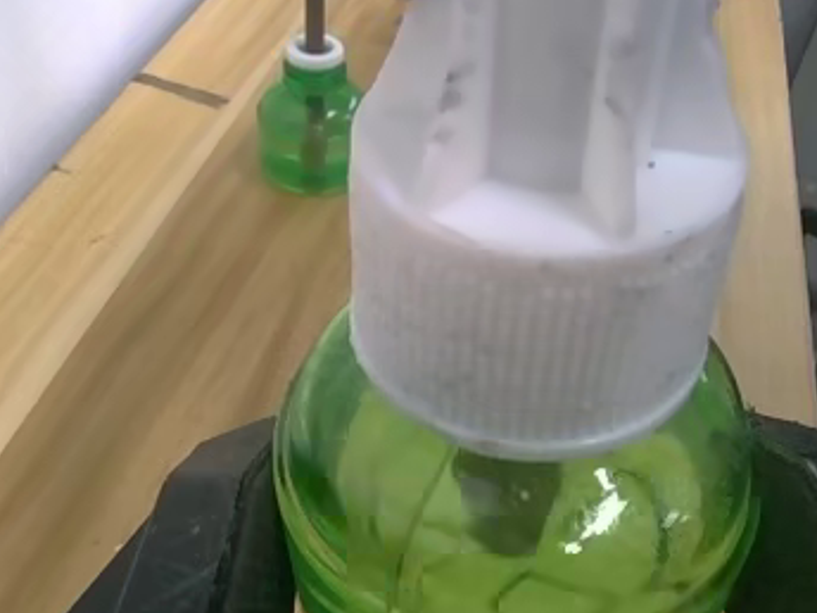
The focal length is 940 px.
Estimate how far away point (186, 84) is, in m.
0.400
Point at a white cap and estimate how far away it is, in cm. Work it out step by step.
Position in the image: (547, 179)
Endpoints: (357, 127), (735, 127)
Size in the image = 735 - 357 = 378 px
Real size ≈ 2.4 cm
Distance from the camera = focal length * real size / size in the image = 940 * 2.4 / 378 = 6.0 cm
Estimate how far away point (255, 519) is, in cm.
7.4
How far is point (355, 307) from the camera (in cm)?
6.9
